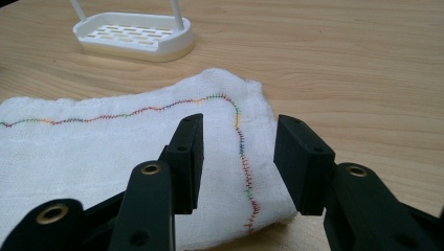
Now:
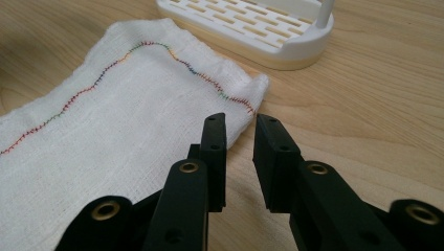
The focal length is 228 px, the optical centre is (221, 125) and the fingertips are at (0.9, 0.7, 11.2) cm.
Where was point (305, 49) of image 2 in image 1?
[174, 44]
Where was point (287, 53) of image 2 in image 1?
[162, 49]
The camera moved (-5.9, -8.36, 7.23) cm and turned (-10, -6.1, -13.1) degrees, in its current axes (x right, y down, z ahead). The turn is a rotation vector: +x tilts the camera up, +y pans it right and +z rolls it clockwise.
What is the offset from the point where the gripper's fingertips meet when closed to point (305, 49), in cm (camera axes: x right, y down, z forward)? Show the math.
Same point in image 1: (174, 44)
Lens distortion: small
Without the rotation = (174, 44) rotated by (10, 6.1, 13.1) degrees = (221, -9)
Disparity in x = 221 - 305 = -84 px
Pixels from centre = 221 - 221 = 0 px
Depth = (focal length * move right - pixels from centre * move ahead) / disparity = (228 * (-5.9) - 0 * 7.23) / (-84) = (-1345.2 - 0) / (-84) = -1345.2 / (-84) = 16.0 cm
Right of the camera = (x - centre x) * depth / focal length = (305 - 221) * 16.0 / 228 = 5.9 cm
Down from the camera = (y - centre y) * depth / focal length = (49 - 125) * 16.0 / 228 = -5.3 cm
Offset = (right, down, depth) - fingertips = (5.9, -5.3, 16.0) - (0.9, 0.7, 11.2) = (5.0, -6.0, 4.8) cm
Between the fingers? no
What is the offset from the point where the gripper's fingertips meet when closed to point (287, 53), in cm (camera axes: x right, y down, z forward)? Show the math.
Same point in image 1: (162, 49)
Lens distortion: small
Without the rotation = (162, 49) rotated by (10, 6.1, 13.1) degrees = (208, -6)
Disparity in x = 208 - 287 = -79 px
Pixels from centre = 208 - 221 = -13 px
Depth = (focal length * move right - pixels from centre * move ahead) / disparity = (228 * (-5.9) - (-13) * 7.23) / (-79) = (-1345.2 - (-93.99)) / (-79) = -1251.21 / (-79) = 15.8 cm
Right of the camera = (x - centre x) * depth / focal length = (287 - 221) * 15.8 / 228 = 4.6 cm
Down from the camera = (y - centre y) * depth / focal length = (53 - 125) * 15.8 / 228 = -5.0 cm
Offset = (right, down, depth) - fingertips = (4.6, -5.0, 15.8) - (0.9, 0.7, 11.2) = (3.7, -5.7, 4.6) cm
Between the fingers? no
